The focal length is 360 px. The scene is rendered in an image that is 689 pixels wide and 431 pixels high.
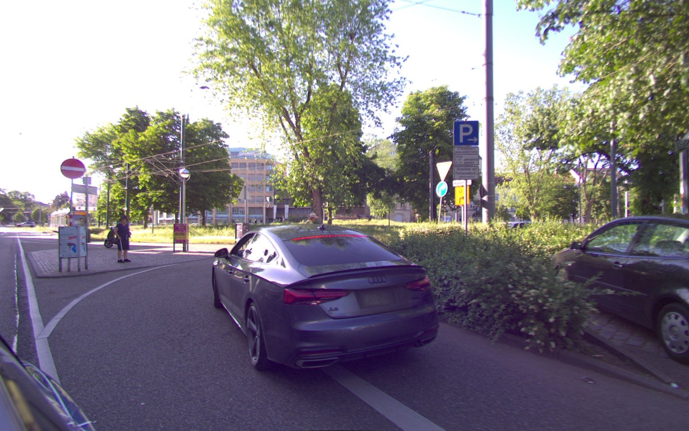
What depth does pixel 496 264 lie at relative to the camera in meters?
4.87

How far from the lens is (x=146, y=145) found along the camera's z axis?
36.1 meters

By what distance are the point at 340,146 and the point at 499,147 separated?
36.1 m

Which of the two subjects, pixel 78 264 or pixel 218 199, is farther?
pixel 218 199

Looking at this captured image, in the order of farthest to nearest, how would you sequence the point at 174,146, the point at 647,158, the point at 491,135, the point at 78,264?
1. the point at 491,135
2. the point at 174,146
3. the point at 647,158
4. the point at 78,264

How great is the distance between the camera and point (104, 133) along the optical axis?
4830cm

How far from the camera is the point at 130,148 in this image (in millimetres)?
38095

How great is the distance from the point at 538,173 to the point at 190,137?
160ft

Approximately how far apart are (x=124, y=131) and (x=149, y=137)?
971cm

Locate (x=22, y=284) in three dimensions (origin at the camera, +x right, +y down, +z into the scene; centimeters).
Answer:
(-768, 164, 867)

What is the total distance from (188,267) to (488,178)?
3045 centimetres

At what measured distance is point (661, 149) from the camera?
27.4 m

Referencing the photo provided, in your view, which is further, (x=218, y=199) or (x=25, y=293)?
(x=218, y=199)

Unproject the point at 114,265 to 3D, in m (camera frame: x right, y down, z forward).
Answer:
(-7.10, 1.59, 11.32)

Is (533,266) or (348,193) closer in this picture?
(533,266)

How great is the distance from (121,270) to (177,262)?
2.31m

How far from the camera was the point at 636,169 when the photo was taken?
32489 mm

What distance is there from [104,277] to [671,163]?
126 feet

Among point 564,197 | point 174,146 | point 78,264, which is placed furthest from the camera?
point 564,197

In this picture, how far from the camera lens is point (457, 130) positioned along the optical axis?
8.45 meters

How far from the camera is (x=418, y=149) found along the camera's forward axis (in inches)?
1406

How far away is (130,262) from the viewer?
41.2 feet

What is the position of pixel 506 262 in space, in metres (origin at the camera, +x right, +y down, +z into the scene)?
(2.08, 0.58, 4.44)
